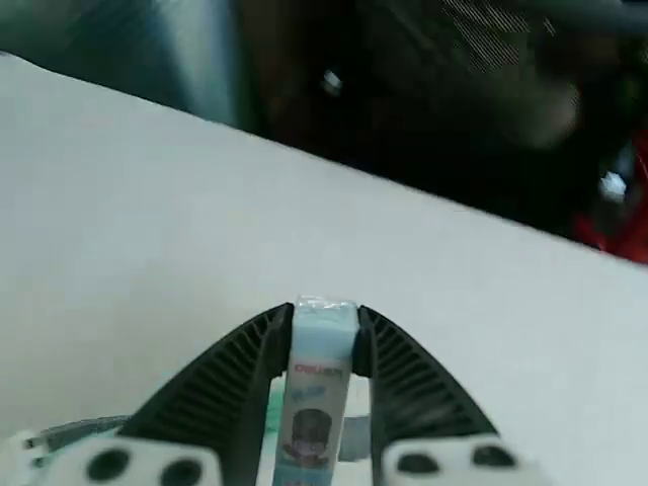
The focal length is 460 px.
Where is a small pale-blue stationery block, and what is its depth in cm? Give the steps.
Location: (321, 389)
Edge pixels: (284, 390), (346, 398)
Span in pixels = sqrt((346 - 284)**2 + (398 - 390)**2) = 63 px
True span ~ 1.8 cm
Depth = focal length * true span / span in pixels = 460 * 1.8 / 63 = 13.1 cm
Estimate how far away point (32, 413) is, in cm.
35.7
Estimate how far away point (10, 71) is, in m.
0.53
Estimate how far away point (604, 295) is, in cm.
42.5
